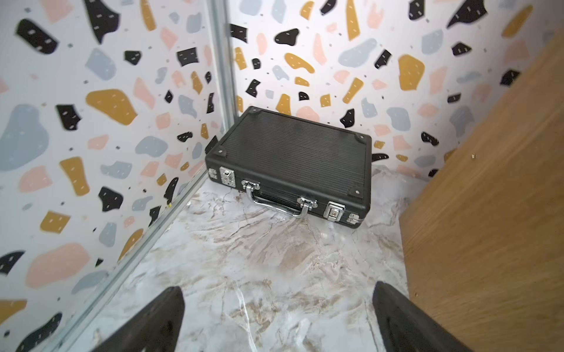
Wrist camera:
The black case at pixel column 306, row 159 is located 11.7 inches from the end effector's fingertips.
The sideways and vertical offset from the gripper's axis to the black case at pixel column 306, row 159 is 2.1 inches to the right and 1.7 inches down.
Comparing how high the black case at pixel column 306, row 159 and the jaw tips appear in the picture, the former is higher.
